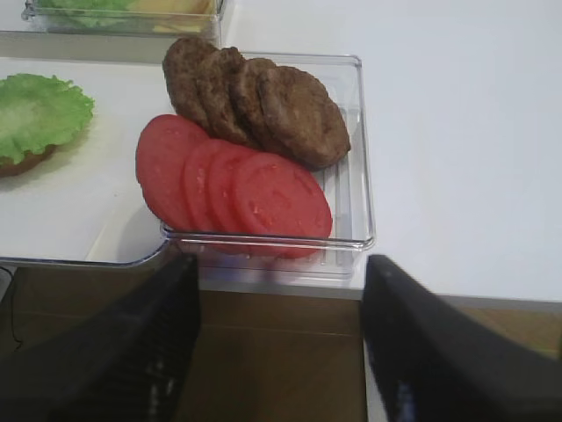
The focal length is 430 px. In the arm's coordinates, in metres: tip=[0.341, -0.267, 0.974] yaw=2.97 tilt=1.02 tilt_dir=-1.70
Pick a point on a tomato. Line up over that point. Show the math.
Tomato: pixel (170, 136)
Spot straight below the gripper: (299, 406)
Gap right in the picture ≈ -0.078 m
Gap up in the picture ≈ 0.148 m
Picture right, in the arm's axes = (cos(yaw), sin(yaw)) = (cos(2.97), sin(2.97)) = (-0.985, 0.171)
Picture up, in the arm's axes = (-sin(yaw), cos(yaw)) = (-0.171, -0.985)
Move = gap right × picture right + gap up × picture up = -0.078 × (-0.985, 0.171) + 0.148 × (-0.171, -0.985) = (0.052, -0.159) m
Goal = tip + move = (0.341, -0.267) + (0.052, -0.159) = (0.393, -0.426) m
Length of the move = √(0.052² + (-0.159)²) = 0.167 m
Already lined up (within 0.02 m)? 0.167 ≥ 0.02, so no
